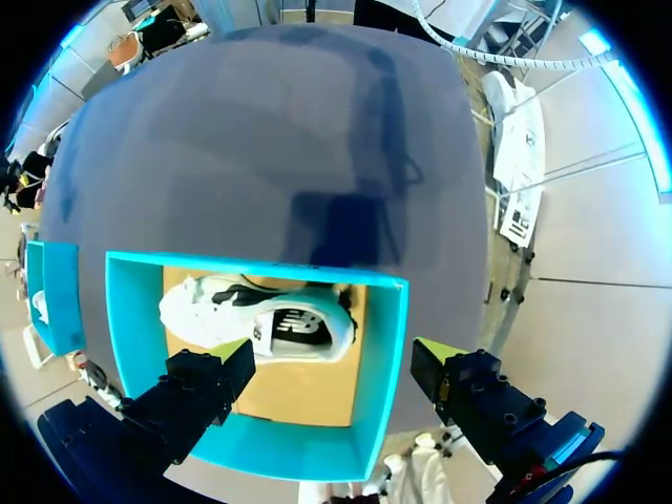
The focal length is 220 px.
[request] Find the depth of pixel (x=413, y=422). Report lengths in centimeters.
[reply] 33.7 cm
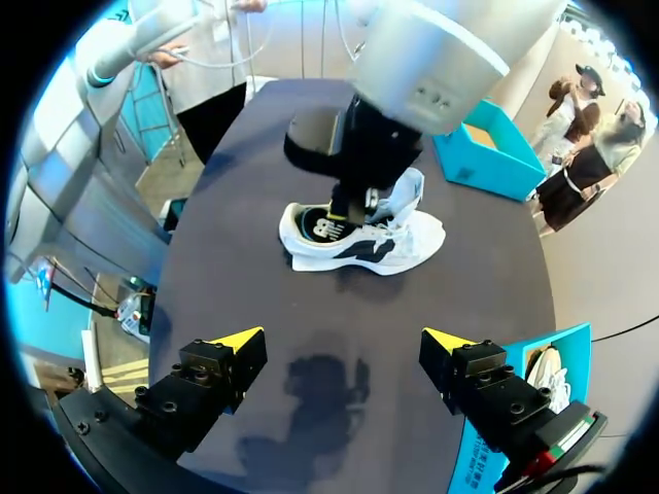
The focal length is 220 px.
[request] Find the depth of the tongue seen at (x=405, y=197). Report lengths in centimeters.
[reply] 29.8 cm
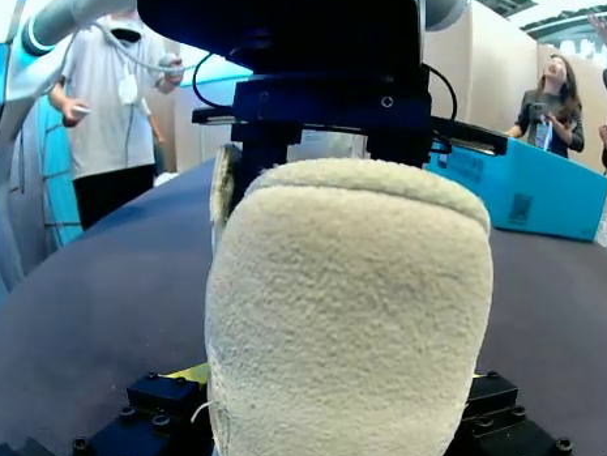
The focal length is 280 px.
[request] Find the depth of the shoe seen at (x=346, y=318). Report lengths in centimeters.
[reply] 4.8 cm
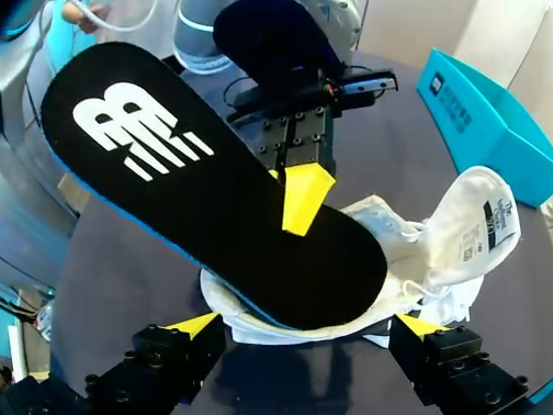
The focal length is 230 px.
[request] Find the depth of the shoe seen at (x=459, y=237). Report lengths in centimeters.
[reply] 12.5 cm
